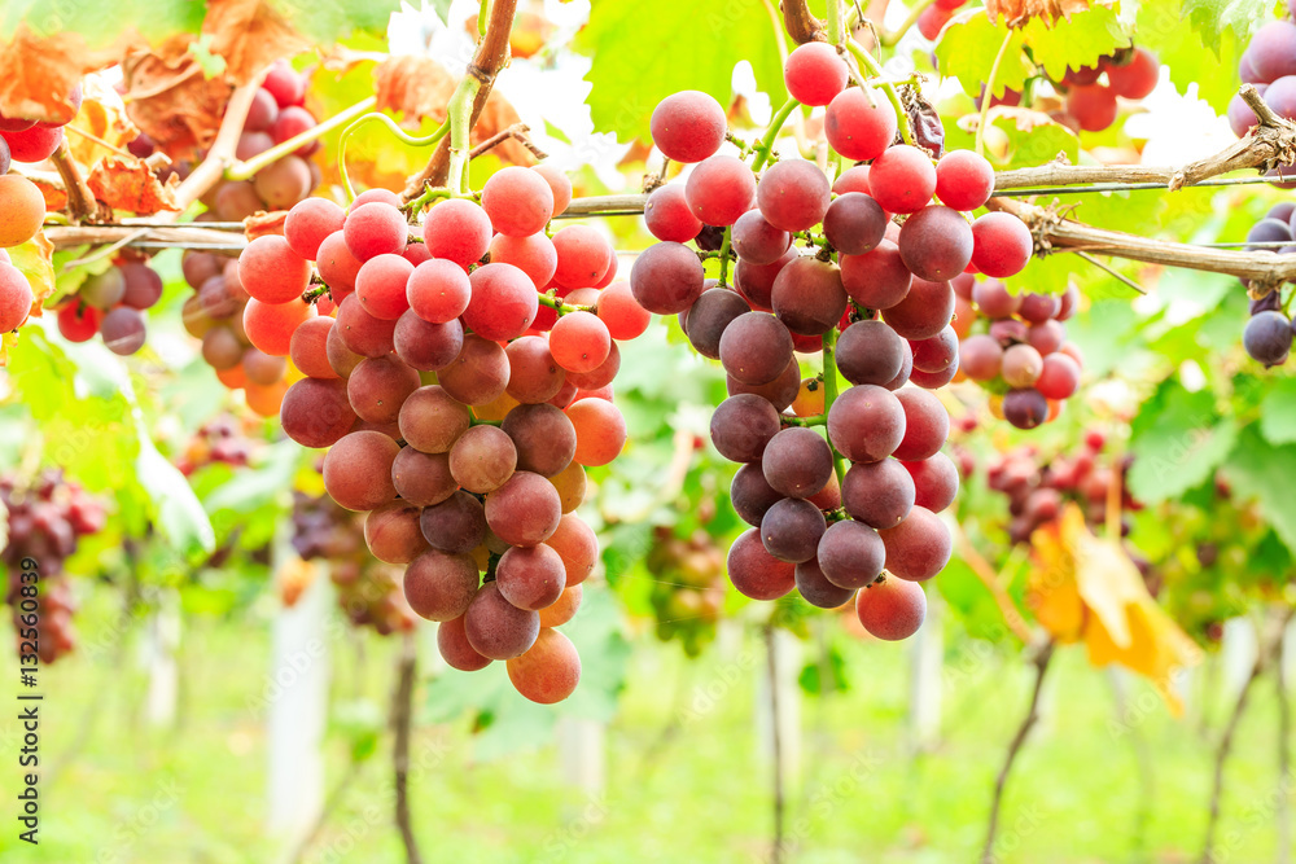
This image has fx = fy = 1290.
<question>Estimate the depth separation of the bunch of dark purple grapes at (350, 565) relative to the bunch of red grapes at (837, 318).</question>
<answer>67.5 centimeters</answer>
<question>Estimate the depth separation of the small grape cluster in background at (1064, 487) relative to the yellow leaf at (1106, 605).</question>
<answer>14.3 centimeters</answer>
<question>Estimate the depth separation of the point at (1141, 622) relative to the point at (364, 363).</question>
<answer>39.5 centimeters</answer>
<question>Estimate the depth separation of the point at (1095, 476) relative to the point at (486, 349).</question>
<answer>52.5 centimeters</answer>
